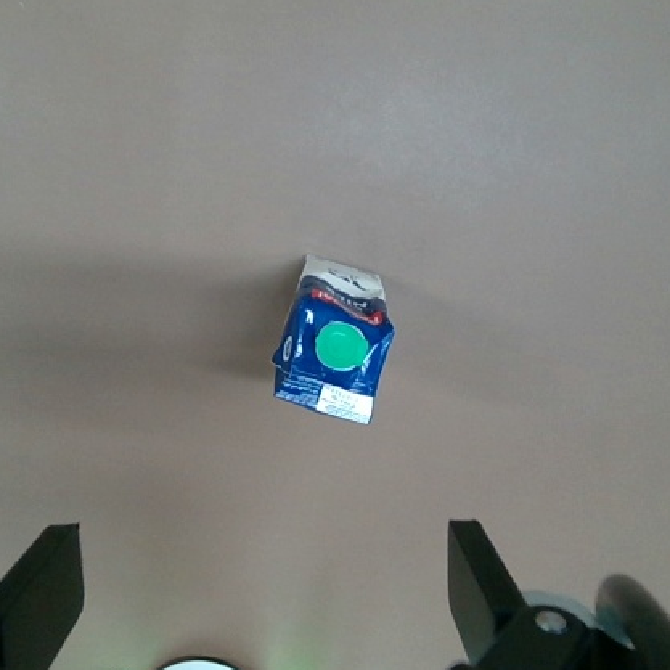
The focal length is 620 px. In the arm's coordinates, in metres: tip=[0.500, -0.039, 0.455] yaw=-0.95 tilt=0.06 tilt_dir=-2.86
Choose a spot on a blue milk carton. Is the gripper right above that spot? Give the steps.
Blue milk carton: pixel (336, 343)
Spot straight below the gripper: (294, 325)
Error right in the picture ≈ 0.027 m
Error up in the picture ≈ -0.010 m
Picture right, in the arm's axes = (cos(yaw), sin(yaw)) = (cos(-0.95), sin(-0.95)) = (0.582, -0.813)
Picture up, in the arm's axes = (-sin(yaw), cos(yaw)) = (0.813, 0.582)
Move = error right × picture right + error up × picture up = 0.027 × (0.582, -0.813) + (-0.010) × (0.813, 0.582) = (0.008, -0.028) m
New position = tip + move = (0.500, -0.039) + (0.008, -0.028) = (0.508, -0.067) m
Length of the move = √(0.008² + (-0.028)²) = 0.029 m
Lined up (within 0.02 m)? 0.029 ≥ 0.02, so no
